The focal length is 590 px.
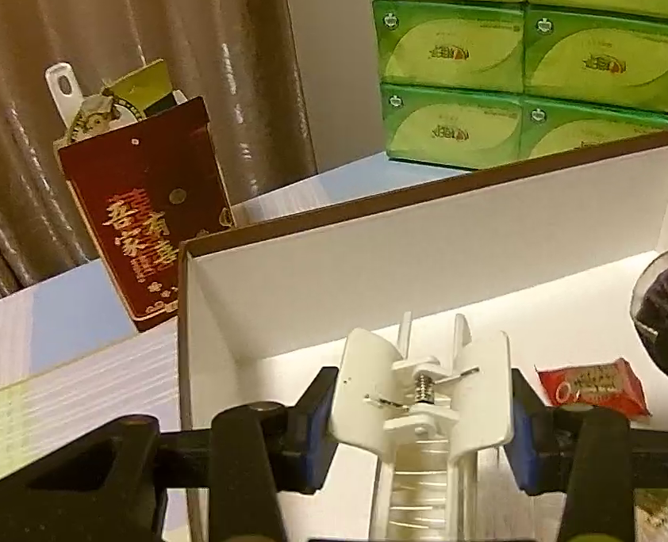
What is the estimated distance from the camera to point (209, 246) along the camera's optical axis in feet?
1.124

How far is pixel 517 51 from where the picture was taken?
439 millimetres

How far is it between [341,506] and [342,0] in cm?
85.5

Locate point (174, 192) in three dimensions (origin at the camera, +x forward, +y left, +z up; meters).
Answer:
(0.390, 0.109, 0.051)

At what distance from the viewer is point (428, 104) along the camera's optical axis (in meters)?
0.508

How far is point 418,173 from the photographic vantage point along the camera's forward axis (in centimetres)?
54.8

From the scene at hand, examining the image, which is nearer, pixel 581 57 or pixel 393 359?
pixel 393 359

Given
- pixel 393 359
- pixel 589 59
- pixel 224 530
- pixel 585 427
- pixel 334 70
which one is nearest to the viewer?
pixel 224 530

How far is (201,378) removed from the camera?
299 mm

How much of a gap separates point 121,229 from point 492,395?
325mm

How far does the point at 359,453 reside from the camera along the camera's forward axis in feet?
1.156

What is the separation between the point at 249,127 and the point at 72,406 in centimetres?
111.8

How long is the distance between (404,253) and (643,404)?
0.180 meters

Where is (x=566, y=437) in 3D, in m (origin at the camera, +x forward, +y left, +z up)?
(0.097, -0.041, -0.030)

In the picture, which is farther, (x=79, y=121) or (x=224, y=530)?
(x=79, y=121)

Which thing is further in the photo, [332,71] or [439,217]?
[332,71]

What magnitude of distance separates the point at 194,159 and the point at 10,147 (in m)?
1.047

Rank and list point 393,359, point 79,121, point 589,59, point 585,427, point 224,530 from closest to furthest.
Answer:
1. point 224,530
2. point 585,427
3. point 393,359
4. point 79,121
5. point 589,59

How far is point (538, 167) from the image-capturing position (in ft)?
1.132

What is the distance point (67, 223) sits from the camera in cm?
132.1

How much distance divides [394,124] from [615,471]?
48.9 centimetres

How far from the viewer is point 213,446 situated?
92mm

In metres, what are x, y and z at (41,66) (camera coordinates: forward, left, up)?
(1.146, 0.665, 0.436)
